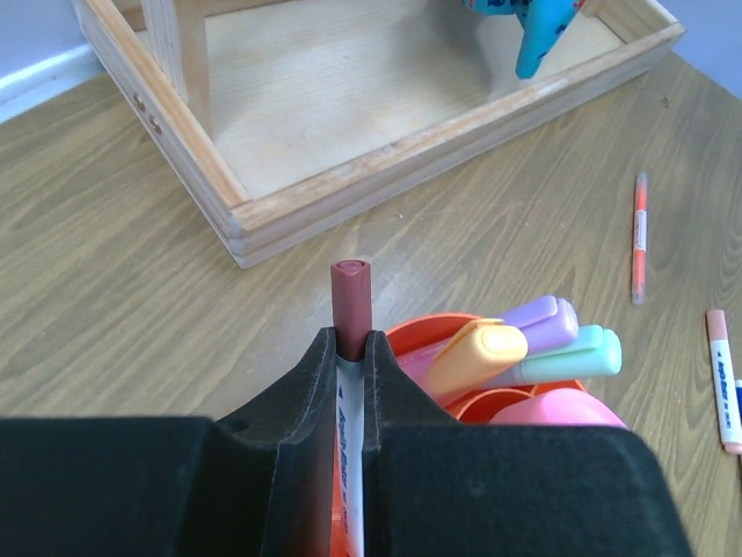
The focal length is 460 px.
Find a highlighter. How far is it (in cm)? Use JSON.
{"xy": [485, 347], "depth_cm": 15.9}
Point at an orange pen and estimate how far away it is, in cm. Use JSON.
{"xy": [640, 197], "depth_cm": 43.5}
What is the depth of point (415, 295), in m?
0.329
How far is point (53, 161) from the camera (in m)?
0.297
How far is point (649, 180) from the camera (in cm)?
46.4
